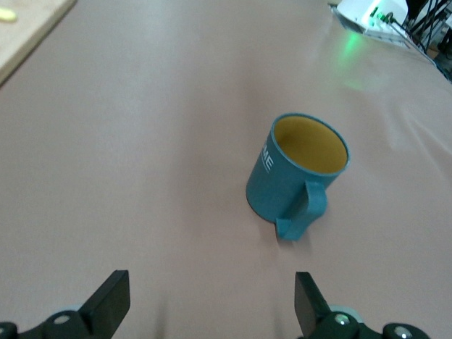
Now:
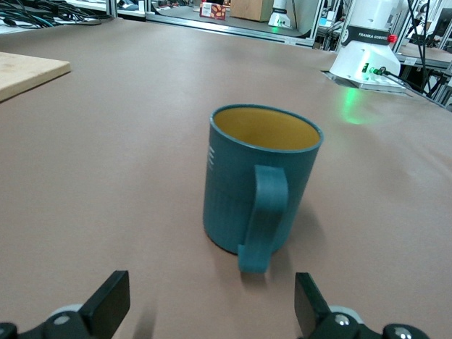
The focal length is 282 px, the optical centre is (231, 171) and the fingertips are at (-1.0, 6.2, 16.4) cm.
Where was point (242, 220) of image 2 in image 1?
[285, 205]
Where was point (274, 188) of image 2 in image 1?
[318, 199]
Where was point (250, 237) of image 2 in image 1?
[292, 221]
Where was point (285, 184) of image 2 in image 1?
[324, 196]
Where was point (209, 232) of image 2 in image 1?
[254, 206]
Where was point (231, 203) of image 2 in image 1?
[279, 196]
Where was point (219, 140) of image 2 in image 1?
[279, 158]
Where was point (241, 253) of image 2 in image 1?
[279, 224]
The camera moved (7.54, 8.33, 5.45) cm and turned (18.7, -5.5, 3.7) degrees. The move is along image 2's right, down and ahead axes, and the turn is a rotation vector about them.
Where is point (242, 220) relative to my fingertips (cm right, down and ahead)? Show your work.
Match in image 1: (285, 205)
Lens distortion: small
Corrected for the turn = (285, 205) rotated by (-18.7, 5.5, -3.7) degrees = (326, 303)
Shift in x = 326 − 242 = 84 px
Pixels from centre = 326 − 231 = 95 px
Depth = (focal length × move right − pixels from centre × move ahead) / shift = (282 × 7.54 − 95 × 5.45) / 84 = (2126.28 − 517.75) / 84 = 1608.53 / 84 = 19.1 cm
Right of the camera = (x − centre x) × depth / focal length = (242 − 231) × 19.1 / 282 = 0.7 cm
Down from the camera = (y − centre y) × depth / focal length = (220 − 171) × 19.1 / 282 = 3.3 cm
From the fingertips = (right, down, depth) − fingertips = (0.7, 3.3, 19.1) − (-1.0, 6.2, 16.4) = (1.7, -2.9, 2.7) cm
Would closing now pinch that exact spot? no
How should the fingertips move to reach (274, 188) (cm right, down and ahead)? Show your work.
Match in image 1: (318, 199)
Lens distortion: small
Corrected for the turn = (318, 199) rotated by (-18.7, 5.5, -3.7) degrees = (363, 294)
Shift in y = 294 − 188 = 106 px
Pixels from centre = 294 − 171 = 123 px
Depth = (focal length × move down − pixels from centre × move ahead) / shift = (282 × 8.33 − 123 × 5.45) / 106 = (2349.06 − 670.35) / 106 = 1678.71 / 106 = 15.8 cm
Right of the camera = (x − centre x) × depth / focal length = (274 − 231) × 15.8 / 282 = 2.4 cm
Down from the camera = (y − centre y) × depth / focal length = (188 − 171) × 15.8 / 282 = 1.0 cm
From the fingertips = (right, down, depth) − fingertips = (2.4, 1.0, 15.8) − (-1.0, 6.2, 16.4) = (3.4, -5.2, -0.6) cm
Would closing now pinch that exact spot? no
